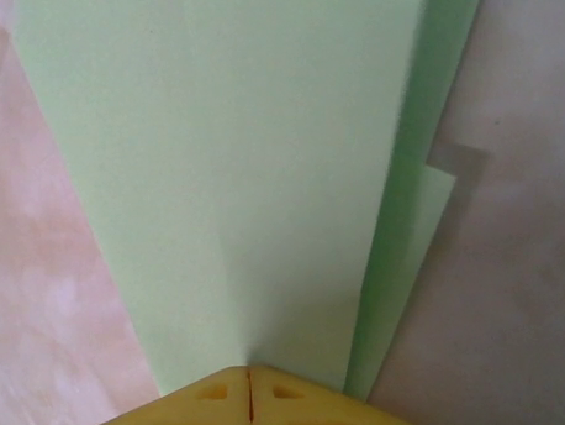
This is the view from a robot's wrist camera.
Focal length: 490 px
### Determine the additional camera distance of the spot at (217, 245) over the spot at (389, 116).
2.0 centimeters

### distance from camera to the spot at (138, 378)?
A. 11.0 centimeters
B. 21.4 centimeters
A

### Can you tell how far the spot at (15, 272) is from the camera?
A. 6.7 centimeters
B. 12.7 centimeters
B

### What's the z-distance of the spot at (262, 292) from the camera?
A. 8.6 centimeters
B. 17.8 centimeters
C. 2.0 centimeters
D. 4.1 centimeters
A

